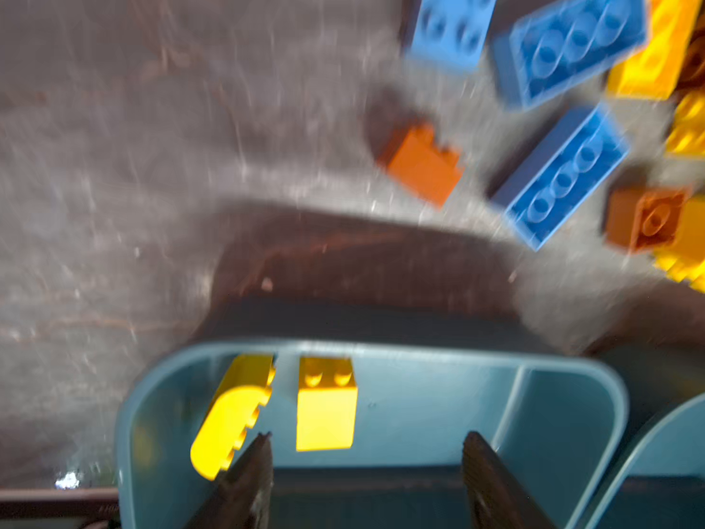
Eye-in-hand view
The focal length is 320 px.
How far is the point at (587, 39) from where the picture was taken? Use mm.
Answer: Estimated at 144 mm.
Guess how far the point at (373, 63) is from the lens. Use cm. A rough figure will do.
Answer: Its depth is about 16 cm.
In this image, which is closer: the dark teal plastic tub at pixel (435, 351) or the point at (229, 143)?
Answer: the dark teal plastic tub at pixel (435, 351)
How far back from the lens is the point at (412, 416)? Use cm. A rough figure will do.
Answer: It's about 23 cm away.
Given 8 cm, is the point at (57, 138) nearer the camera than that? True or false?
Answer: False.
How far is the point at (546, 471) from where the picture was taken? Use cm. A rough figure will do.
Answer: 21 cm.
